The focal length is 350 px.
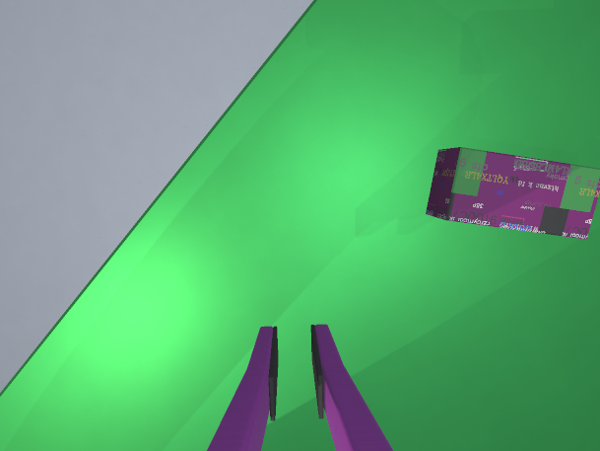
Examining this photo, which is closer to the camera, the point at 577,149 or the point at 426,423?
the point at 577,149

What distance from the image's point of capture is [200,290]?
21.6cm

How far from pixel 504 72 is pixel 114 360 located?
295 mm

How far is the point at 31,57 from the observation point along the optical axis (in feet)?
3.243

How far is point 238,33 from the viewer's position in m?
1.012

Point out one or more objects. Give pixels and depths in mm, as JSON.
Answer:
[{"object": "box", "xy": [514, 191], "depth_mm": 190}]

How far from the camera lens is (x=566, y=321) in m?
0.235

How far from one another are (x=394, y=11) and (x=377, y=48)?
0.022 metres

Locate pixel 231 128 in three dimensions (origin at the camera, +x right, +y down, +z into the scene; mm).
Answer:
(-40, -56, 202)

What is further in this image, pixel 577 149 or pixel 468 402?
pixel 468 402

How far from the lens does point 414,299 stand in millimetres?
226

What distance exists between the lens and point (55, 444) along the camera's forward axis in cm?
22.7

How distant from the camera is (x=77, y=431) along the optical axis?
0.226 meters

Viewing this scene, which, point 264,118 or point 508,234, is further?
point 508,234

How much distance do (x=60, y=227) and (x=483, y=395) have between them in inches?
47.10

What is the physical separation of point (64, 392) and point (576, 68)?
0.371m

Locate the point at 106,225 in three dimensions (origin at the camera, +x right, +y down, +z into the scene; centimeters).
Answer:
(-59.5, 0.0, 107.4)

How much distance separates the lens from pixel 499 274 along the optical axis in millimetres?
227
